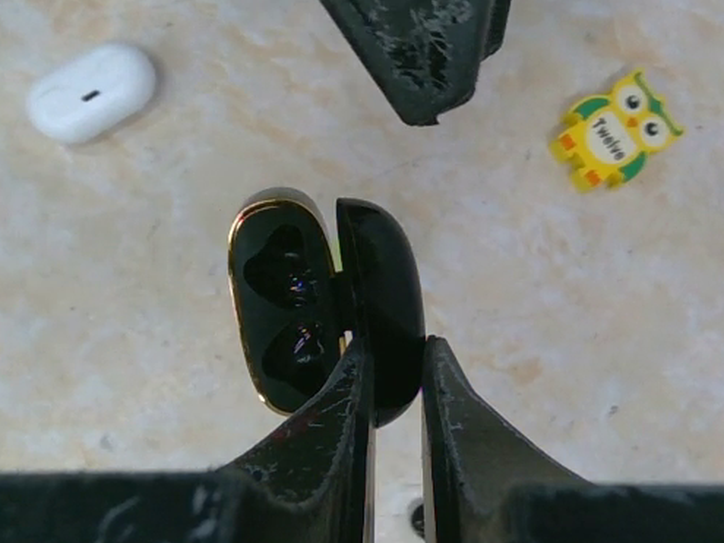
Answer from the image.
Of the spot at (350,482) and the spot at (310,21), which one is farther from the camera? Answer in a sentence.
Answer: The spot at (310,21) is farther.
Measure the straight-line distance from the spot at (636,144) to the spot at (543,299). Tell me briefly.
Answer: About 10.4 cm, straight-line.
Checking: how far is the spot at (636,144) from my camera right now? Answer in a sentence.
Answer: The depth is 35.0 cm.
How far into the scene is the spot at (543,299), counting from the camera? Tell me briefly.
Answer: Around 36.2 cm.
